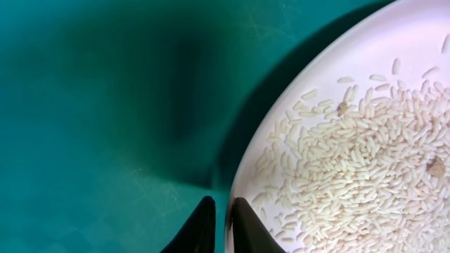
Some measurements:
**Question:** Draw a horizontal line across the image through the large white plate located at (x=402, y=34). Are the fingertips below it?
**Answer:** Yes.

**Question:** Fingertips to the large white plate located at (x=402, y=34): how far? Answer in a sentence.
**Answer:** I estimate 0.10 m.

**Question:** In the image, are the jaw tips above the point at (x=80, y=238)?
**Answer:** Yes.

